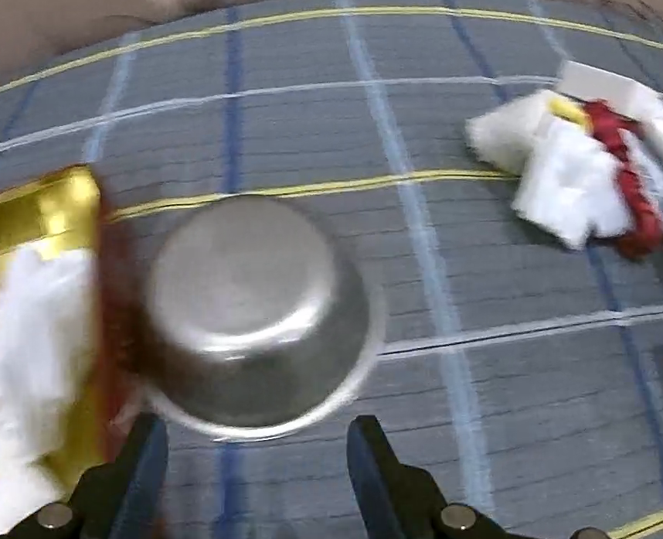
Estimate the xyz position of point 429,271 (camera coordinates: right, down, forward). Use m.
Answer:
(0.051, 0.001, 0.243)

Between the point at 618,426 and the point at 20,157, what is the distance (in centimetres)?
43.2

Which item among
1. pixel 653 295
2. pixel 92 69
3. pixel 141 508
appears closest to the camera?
pixel 141 508

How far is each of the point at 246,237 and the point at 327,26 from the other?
276 mm

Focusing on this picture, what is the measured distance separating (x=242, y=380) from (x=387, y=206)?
0.136m

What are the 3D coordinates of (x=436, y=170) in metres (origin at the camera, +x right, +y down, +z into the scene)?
(0.066, -0.061, 0.286)

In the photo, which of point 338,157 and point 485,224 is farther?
point 338,157

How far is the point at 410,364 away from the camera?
213 millimetres

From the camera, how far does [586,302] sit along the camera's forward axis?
0.230 meters

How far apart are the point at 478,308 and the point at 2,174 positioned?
13.62 inches

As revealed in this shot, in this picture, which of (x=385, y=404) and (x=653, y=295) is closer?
(x=385, y=404)

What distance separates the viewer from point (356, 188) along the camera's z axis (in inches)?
10.91

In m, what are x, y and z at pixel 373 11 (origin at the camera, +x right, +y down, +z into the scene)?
(0.047, -0.240, 0.397)

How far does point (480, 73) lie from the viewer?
35.5cm

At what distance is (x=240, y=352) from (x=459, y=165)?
0.189 meters

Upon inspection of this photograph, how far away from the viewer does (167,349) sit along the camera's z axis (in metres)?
0.182

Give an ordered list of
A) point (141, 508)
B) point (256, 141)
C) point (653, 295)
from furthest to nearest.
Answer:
point (256, 141), point (653, 295), point (141, 508)

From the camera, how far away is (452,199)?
0.272 m

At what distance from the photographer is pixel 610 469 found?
0.580 feet

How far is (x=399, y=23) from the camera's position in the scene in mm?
391

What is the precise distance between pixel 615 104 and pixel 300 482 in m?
0.309

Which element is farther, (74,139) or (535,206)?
(74,139)

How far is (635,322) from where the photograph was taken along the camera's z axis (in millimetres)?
223
